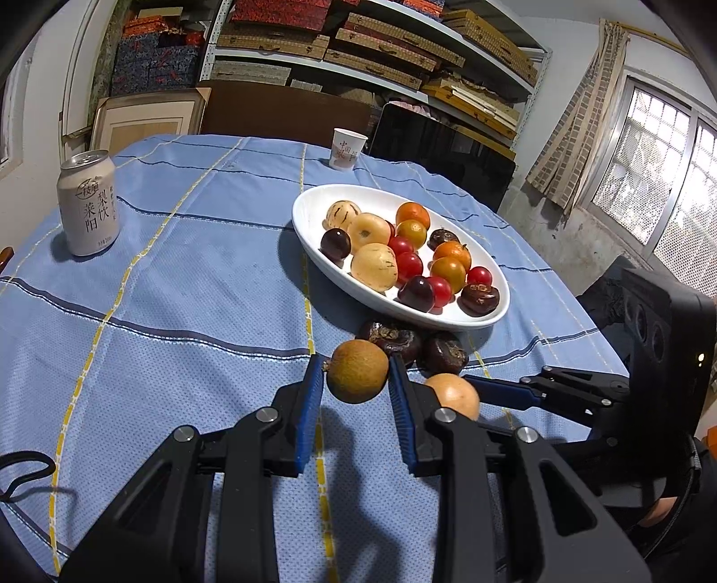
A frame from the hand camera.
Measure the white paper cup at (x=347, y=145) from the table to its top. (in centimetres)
7.8 cm
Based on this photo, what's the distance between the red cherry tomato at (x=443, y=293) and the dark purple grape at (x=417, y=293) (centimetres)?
4.0 cm
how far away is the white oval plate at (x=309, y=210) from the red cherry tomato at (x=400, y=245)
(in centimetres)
10.6 cm
